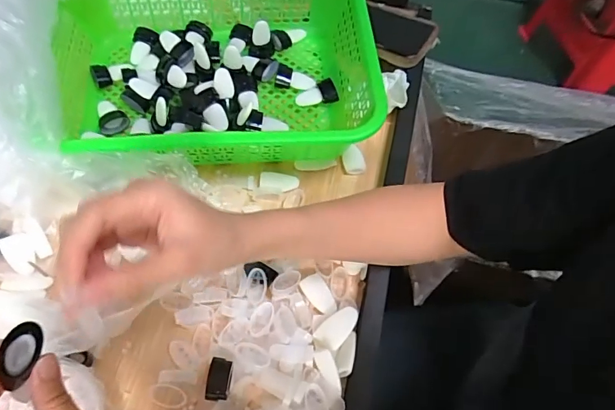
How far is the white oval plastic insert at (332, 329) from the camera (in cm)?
39.2
